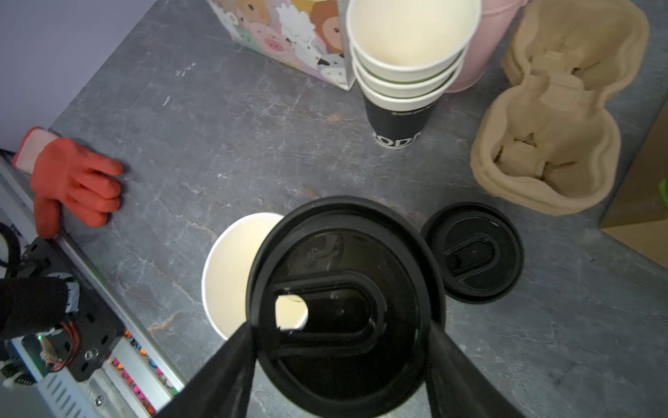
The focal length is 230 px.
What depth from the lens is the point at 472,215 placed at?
0.709ft

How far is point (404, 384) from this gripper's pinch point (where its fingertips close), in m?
0.03

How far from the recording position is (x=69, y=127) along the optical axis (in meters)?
0.39

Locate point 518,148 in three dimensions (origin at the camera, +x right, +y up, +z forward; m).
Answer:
(0.192, 0.052, 0.250)

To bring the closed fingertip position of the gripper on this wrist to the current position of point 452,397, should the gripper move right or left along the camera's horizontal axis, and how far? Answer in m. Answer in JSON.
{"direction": "right", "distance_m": 0.030}

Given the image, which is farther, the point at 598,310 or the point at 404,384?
the point at 598,310

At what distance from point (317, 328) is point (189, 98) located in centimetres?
39.9

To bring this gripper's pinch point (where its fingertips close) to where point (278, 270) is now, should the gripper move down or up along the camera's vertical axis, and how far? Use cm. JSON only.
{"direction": "up", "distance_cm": 2.4}

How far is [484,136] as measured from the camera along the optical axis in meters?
0.21

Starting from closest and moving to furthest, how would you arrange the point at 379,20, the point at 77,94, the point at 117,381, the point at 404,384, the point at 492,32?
the point at 404,384 → the point at 379,20 → the point at 492,32 → the point at 117,381 → the point at 77,94

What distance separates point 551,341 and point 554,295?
0.134 feet

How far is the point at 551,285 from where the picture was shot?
235 mm

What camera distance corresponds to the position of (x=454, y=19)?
0.16 m

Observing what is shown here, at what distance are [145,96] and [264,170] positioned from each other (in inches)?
9.90

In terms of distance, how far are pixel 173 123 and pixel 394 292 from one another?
1.331 ft

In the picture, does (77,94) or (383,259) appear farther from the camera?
(77,94)

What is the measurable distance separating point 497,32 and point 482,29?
2.3 cm

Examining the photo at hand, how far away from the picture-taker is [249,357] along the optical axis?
0.297 ft

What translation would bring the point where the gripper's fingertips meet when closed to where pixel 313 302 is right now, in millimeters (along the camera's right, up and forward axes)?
(-9, 12, 1)

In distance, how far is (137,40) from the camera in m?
0.41

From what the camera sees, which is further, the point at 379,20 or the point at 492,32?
the point at 492,32

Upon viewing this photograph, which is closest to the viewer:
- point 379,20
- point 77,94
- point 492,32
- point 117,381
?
point 379,20

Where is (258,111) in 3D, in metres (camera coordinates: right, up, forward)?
(-0.114, 0.120, 0.336)

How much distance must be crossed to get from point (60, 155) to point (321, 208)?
476 millimetres

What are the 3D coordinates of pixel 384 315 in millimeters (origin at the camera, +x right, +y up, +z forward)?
(18, -41, 89)

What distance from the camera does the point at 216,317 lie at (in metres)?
0.17

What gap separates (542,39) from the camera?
0.869ft
